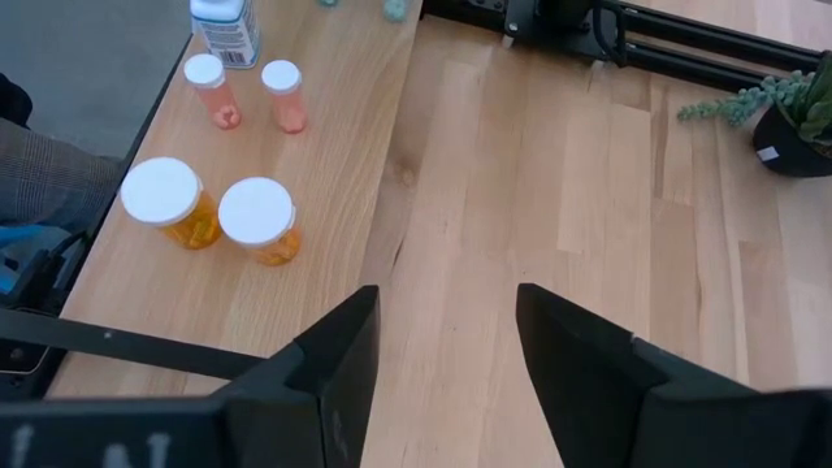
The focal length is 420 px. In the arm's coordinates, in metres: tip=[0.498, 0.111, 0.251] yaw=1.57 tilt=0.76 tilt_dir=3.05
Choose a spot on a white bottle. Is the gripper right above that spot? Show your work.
White bottle: pixel (238, 26)
Going straight down, the gripper lands at: (403, 372)
Gap right in the image ≈ -0.139 m
Gap up in the image ≈ 0.250 m
Image right, in the arm's axes = (cos(yaw), sin(yaw)) = (cos(1.57), sin(1.57)) = (0.001, 1.000)
Image up, in the arm's axes = (-sin(yaw), cos(yaw)) = (-1.000, 0.001)
Move = gap right × image right + gap up × image up = -0.139 × (0.001, 1.000) + 0.250 × (-1.000, 0.001) = (-0.250, -0.139) m
Goal = tip + move = (0.498, 0.111) + (-0.250, -0.139) = (0.248, -0.028) m
Length of the move = √((-0.250)² + (-0.139)²) = 0.286 m
Lined up (within 0.02 m)? 0.286 ≥ 0.02, so no
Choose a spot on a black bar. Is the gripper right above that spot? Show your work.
Black bar: pixel (33, 329)
Going straight down, the gripper lands at: (403, 372)
Gap right in the image ≈ -0.157 m
Gap up in the image ≈ 0.002 m
Image right, in the arm's axes = (cos(yaw), sin(yaw)) = (cos(1.57), sin(1.57)) = (0.001, 1.000)
Image up, in the arm's axes = (-sin(yaw), cos(yaw)) = (-1.000, 0.001)
Move = gap right × image right + gap up × image up = -0.157 × (0.001, 1.000) + 0.002 × (-1.000, 0.001) = (-0.002, -0.157) m
Goal = tip + move = (0.498, 0.111) + (-0.002, -0.157) = (0.496, -0.046) m
Length of the move = √((-0.002)² + (-0.157)²) = 0.157 m
Lined up (within 0.02 m)? 0.157 ≥ 0.02, so no
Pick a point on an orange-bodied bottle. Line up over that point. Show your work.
Orange-bodied bottle: pixel (203, 65)
Going straight down, the gripper lands at: (403, 372)
Gap right in the image ≈ -0.153 m
Gap up in the image ≈ 0.200 m
Image right, in the arm's axes = (cos(yaw), sin(yaw)) = (cos(1.57), sin(1.57)) = (0.001, 1.000)
Image up, in the arm's axes = (-sin(yaw), cos(yaw)) = (-1.000, 0.001)
Move = gap right × image right + gap up × image up = -0.153 × (0.001, 1.000) + 0.200 × (-1.000, 0.001) = (-0.200, -0.153) m
Goal = tip + move = (0.498, 0.111) + (-0.200, -0.153) = (0.298, -0.042) m
Length of the move = √((-0.200)² + (-0.153)²) = 0.252 m
Already lined up (within 0.02 m)? 0.252 ≥ 0.02, so no
